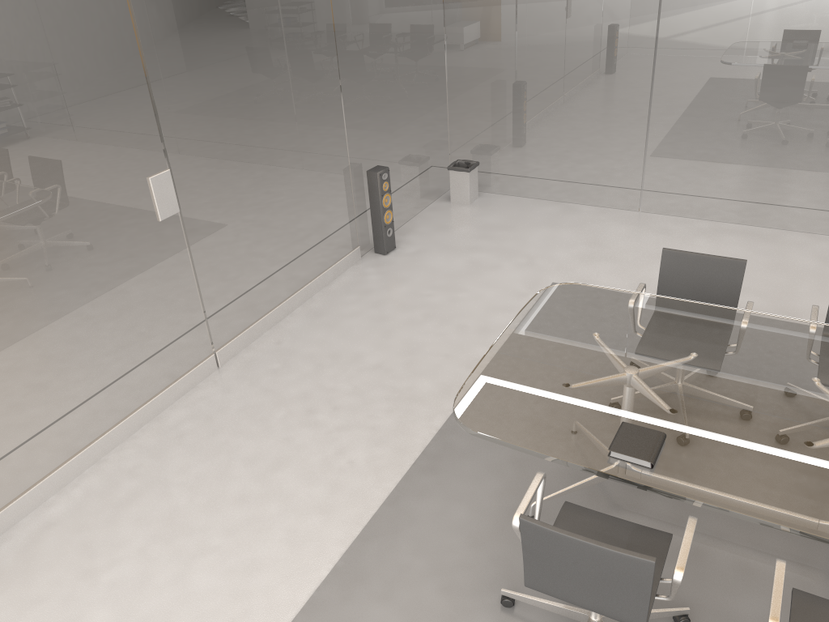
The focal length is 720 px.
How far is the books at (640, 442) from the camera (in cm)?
261.4
